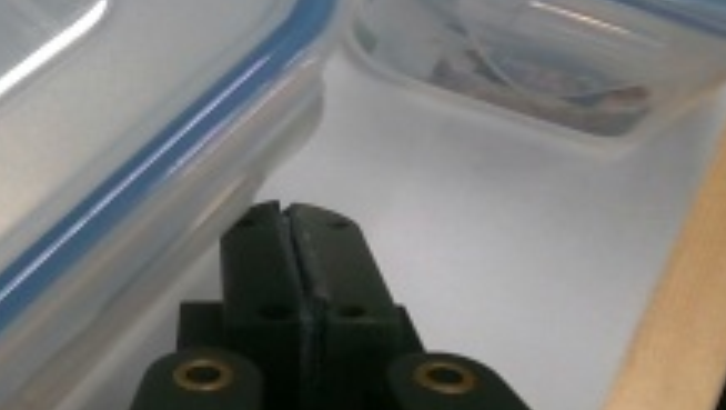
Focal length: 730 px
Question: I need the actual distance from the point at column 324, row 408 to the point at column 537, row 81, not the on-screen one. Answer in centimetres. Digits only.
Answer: 10.8

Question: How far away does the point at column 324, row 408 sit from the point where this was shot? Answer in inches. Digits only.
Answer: 3.3

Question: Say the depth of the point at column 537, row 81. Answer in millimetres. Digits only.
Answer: 170

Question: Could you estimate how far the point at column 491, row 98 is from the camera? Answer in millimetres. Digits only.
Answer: 181

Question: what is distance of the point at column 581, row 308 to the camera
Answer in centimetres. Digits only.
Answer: 16.9

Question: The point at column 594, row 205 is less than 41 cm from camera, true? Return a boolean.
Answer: true

